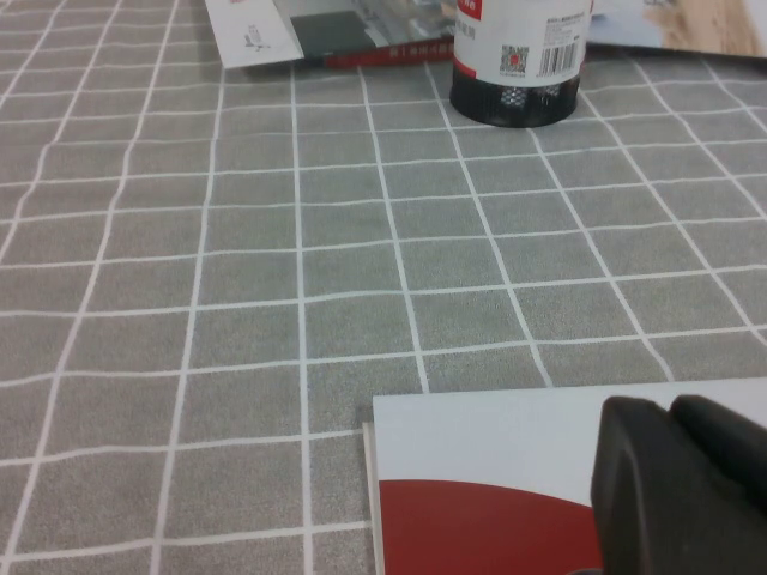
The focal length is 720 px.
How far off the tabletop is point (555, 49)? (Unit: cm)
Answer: Roughly 4.8 centimeters.
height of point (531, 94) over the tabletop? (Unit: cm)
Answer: Roughly 2.2 centimeters.
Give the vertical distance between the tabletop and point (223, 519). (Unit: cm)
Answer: Roughly 0.0 centimeters.
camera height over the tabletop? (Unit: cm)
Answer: Roughly 21.8 centimeters.
